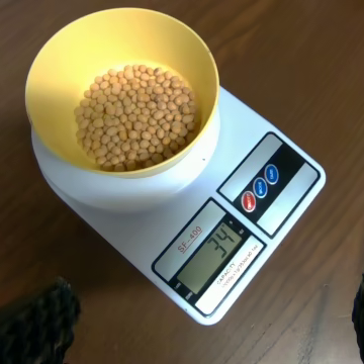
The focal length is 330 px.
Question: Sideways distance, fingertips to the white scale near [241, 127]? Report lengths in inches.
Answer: 0.7 inches right

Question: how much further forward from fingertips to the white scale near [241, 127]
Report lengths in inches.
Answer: 7.4 inches

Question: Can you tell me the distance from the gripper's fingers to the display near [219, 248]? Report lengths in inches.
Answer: 5.7 inches

